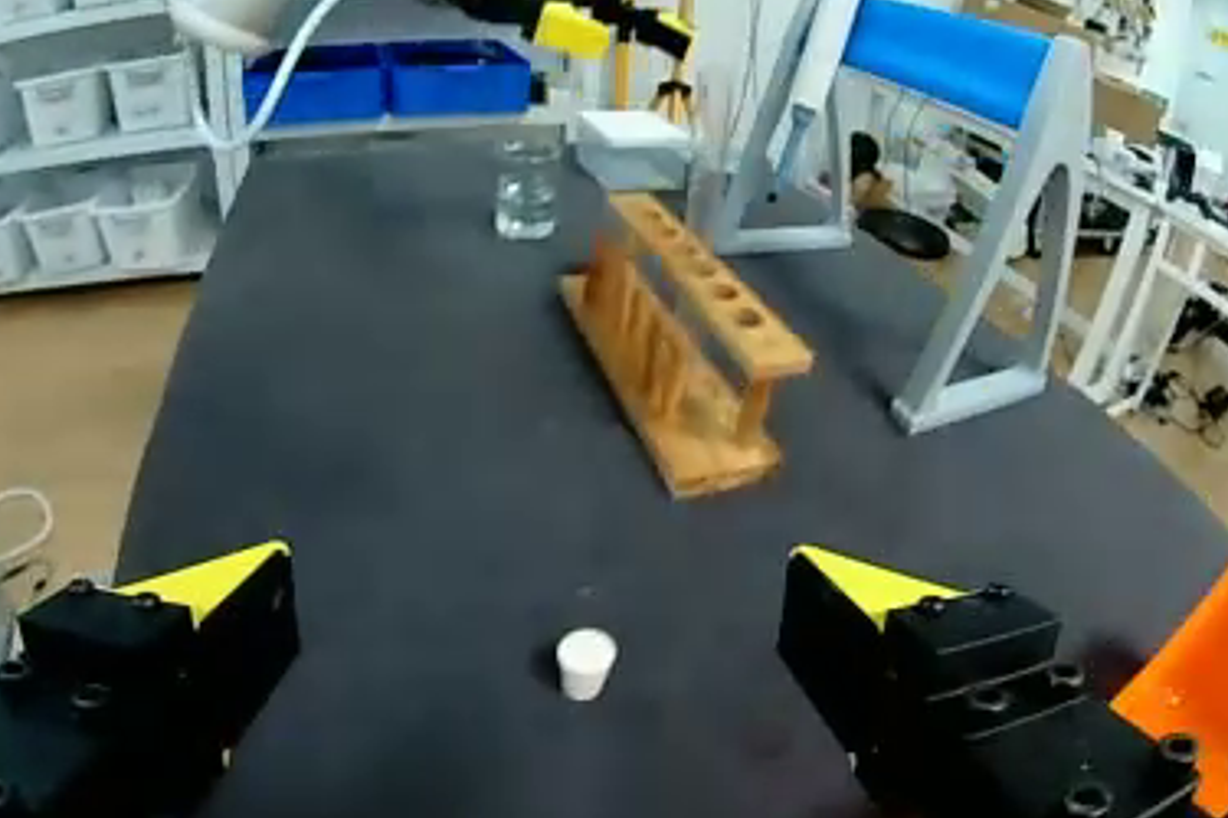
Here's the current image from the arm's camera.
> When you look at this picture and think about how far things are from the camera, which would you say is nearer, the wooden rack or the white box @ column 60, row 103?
wooden rack
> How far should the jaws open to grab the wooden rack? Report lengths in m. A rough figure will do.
0.10
